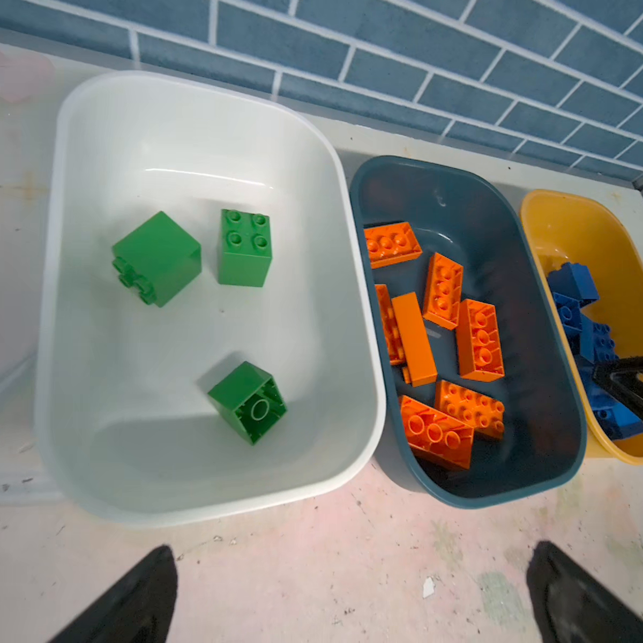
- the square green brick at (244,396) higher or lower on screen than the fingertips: higher
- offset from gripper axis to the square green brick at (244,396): left by 0.061 m, down by 0.031 m
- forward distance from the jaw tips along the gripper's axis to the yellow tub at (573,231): 0.347 m
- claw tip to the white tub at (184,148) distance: 0.277 m
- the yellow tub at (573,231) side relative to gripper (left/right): right
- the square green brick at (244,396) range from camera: 0.214 m
